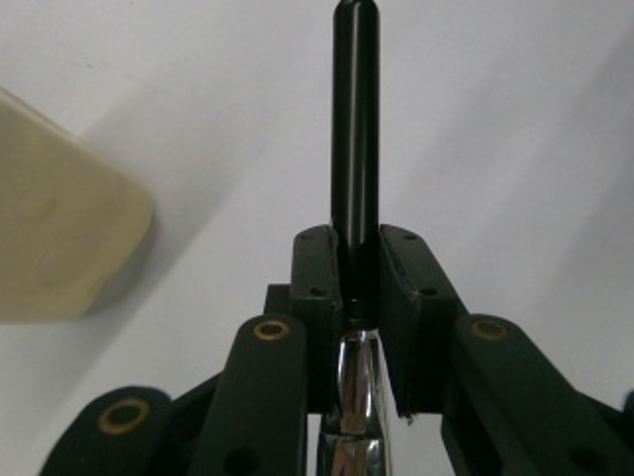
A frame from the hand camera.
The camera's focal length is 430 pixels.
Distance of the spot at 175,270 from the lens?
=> 0.216 meters
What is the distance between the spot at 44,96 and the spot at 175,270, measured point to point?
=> 0.137 meters
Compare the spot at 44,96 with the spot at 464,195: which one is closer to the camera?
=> the spot at 464,195
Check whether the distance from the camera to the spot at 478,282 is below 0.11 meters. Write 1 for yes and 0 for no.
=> 0
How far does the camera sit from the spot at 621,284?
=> 0.188 meters
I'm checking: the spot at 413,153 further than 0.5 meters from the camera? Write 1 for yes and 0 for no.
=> 0
